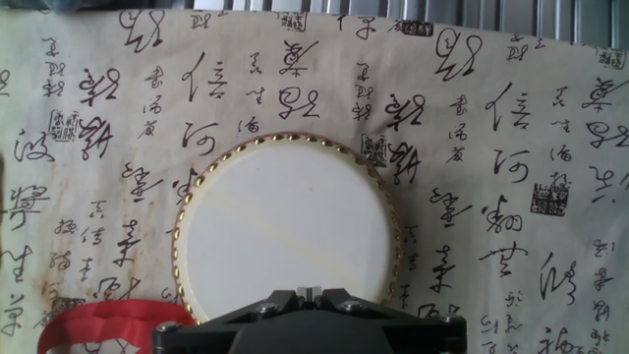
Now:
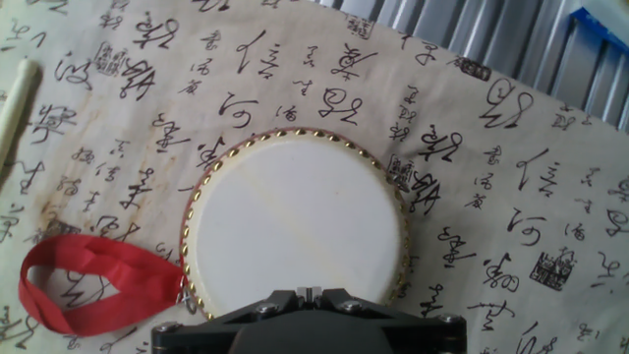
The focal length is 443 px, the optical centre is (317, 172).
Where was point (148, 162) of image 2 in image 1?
[129, 214]
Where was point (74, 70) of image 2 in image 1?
[32, 146]
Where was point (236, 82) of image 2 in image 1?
[190, 110]
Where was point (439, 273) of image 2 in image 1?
[442, 235]
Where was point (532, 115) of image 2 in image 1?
[485, 55]
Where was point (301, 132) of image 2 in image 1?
[259, 141]
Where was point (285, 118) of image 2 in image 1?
[248, 131]
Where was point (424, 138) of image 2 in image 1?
[387, 109]
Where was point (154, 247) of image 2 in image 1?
[160, 294]
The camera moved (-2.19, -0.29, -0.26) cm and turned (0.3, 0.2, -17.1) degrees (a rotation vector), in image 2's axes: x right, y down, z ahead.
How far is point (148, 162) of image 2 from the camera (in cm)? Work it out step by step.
In image 1: (129, 214)
Lens distortion: small
With the camera's turn undone = (129, 214) rotated by (-0.3, -0.2, 17.1) degrees = (123, 159)
Parallax in x = 123 − 148 = -25 px
Pixels from centre = 123 − 317 = -194 px
Depth = (focal length × move right − pixels from centre × move ahead) / parallax = (443 × (-2.19) − (-194) × (-0.26)) / (-25) = (-970.17 − 50.44) / (-25) = -1020.61 / (-25) = 40.8 cm
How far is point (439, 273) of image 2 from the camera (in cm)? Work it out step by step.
In image 1: (442, 235)
Lens distortion: small
With the camera's turn undone = (442, 235) rotated by (-0.3, -0.2, 17.1) degrees = (416, 271)
Parallax in x = 416 − 439 = -23 px
Pixels from centre = 416 − 317 = 99 px
Depth = (focal length × move right − pixels from centre × move ahead) / parallax = (443 × (-2.19) − 99 × (-0.26)) / (-23) = (-970.17 − (-25.74)) / (-23) = -944.43 / (-23) = 41.1 cm
